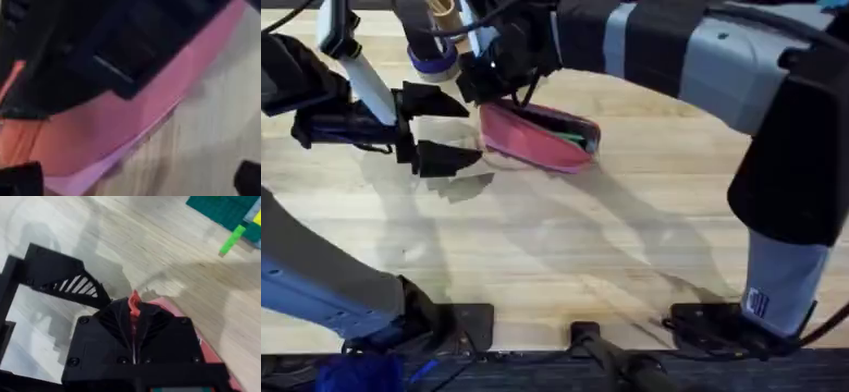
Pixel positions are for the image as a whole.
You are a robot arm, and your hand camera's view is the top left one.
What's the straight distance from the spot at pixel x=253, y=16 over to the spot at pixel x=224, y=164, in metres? 0.168 m
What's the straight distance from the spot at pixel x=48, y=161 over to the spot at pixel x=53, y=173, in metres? 0.011 m
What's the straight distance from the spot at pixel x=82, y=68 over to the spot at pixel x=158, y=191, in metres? 0.172 m
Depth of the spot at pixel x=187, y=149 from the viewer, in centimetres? 32.7 cm
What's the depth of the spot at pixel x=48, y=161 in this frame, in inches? 8.9 in
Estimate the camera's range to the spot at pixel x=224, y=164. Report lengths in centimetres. 33.0 cm
